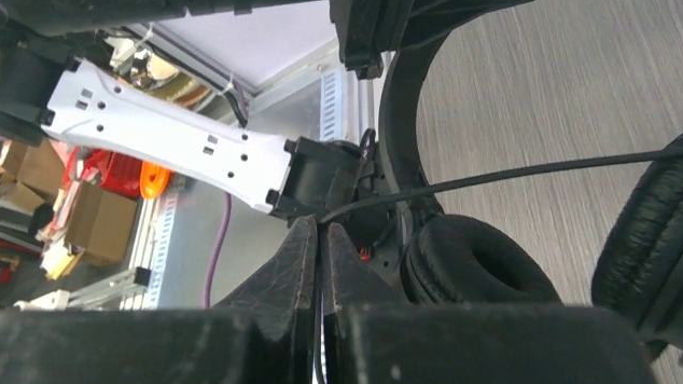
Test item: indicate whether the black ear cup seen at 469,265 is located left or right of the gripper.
The answer is right.

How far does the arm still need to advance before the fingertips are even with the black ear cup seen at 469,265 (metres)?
Still 0.006 m.

